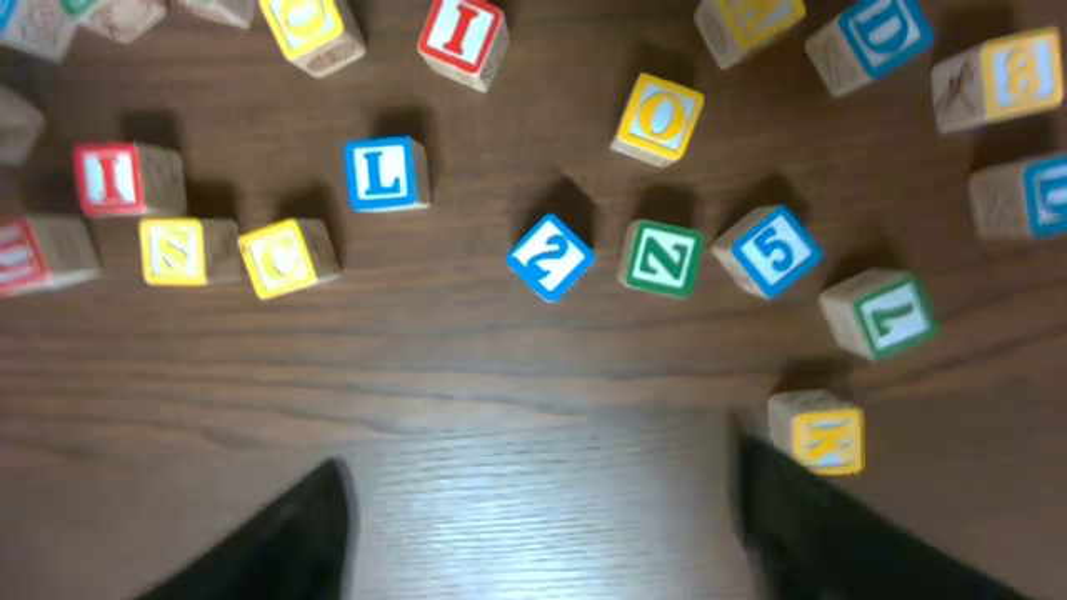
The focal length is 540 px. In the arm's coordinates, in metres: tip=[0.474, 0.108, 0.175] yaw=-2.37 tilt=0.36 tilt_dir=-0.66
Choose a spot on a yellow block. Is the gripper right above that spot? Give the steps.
Yellow block: at (275, 255)
Where the gripper would land: (547, 341)
Offset right in the picture ≈ -0.124 m
Offset up in the picture ≈ 0.042 m
Picture right, in the arm's axes = (cos(yaw), sin(yaw)) = (cos(-2.37), sin(-2.37)) = (-0.717, -0.697)
Picture up, in the arm's axes = (-sin(yaw), cos(yaw)) = (0.697, -0.717)
Move = offset right · picture right + offset up · picture up = -0.124 · (-0.717, -0.697) + 0.042 · (0.697, -0.717) = (0.118, 0.056) m
Goal = tip + move = (0.474, 0.108) + (0.118, 0.056) = (0.592, 0.164) m
Distance to move = √(0.118² + 0.056²) = 0.131 m
Lined up (within 0.02 m)? 0.131 ≥ 0.02, so no
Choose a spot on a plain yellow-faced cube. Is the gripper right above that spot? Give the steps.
Plain yellow-faced cube: at (657, 125)
Where the gripper would land: (547, 341)
Offset right in the picture ≈ 0.047 m
Offset up in the picture ≈ 0.098 m
Picture right, in the arm's axes = (cos(yaw), sin(yaw)) = (cos(-2.37), sin(-2.37)) = (-0.717, -0.697)
Picture up, in the arm's axes = (-sin(yaw), cos(yaw)) = (0.697, -0.717)
Move = offset right · picture right + offset up · picture up = 0.047 · (-0.717, -0.697) + 0.098 · (0.697, -0.717) = (0.035, -0.103) m
Goal = tip + move = (0.474, 0.108) + (0.035, -0.103) = (0.509, 0.005) m
Distance to move = √(0.035² + (-0.103)²) = 0.109 m
Lined up (within 0.02 m)? 0.109 ≥ 0.02, so no
